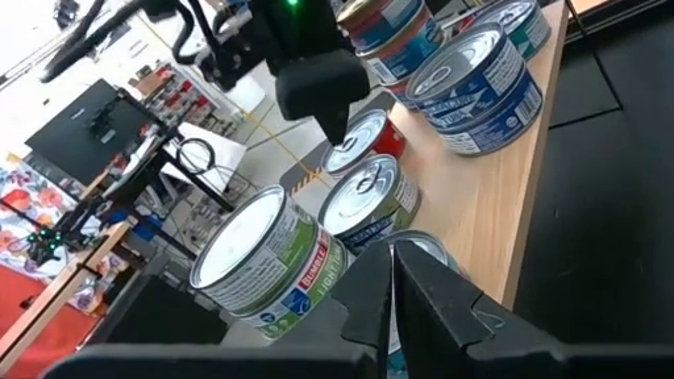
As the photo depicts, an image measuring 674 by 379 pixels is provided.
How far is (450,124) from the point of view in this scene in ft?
1.026

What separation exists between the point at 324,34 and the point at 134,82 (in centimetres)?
417.5

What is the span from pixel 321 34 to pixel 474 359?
11.48 inches

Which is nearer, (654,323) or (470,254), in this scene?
(470,254)

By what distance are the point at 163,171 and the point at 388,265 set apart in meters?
3.295

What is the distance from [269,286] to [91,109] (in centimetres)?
303.9

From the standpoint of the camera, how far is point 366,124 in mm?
440

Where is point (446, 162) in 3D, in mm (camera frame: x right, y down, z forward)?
(92, -23, 353)

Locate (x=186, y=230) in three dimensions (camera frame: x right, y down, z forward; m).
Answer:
(-1.153, 0.317, 3.315)

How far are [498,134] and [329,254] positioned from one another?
15.0 cm

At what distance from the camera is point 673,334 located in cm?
29.1

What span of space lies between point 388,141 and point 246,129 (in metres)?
4.248

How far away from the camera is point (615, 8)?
1.854 ft

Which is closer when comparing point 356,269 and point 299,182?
point 356,269

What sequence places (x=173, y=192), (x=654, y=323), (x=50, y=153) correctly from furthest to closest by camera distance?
(x=173, y=192) > (x=50, y=153) > (x=654, y=323)

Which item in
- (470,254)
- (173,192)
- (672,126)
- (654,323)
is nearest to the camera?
(470,254)

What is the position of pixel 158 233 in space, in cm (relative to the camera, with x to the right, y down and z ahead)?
(-116.4, 28.7, 282.8)

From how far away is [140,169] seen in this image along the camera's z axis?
9.200 feet

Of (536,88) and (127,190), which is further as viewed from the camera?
(127,190)

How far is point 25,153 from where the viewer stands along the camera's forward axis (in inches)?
103.27

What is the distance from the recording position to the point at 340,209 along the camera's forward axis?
0.351 meters

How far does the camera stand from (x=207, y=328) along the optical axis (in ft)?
7.993

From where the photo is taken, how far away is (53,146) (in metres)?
2.658
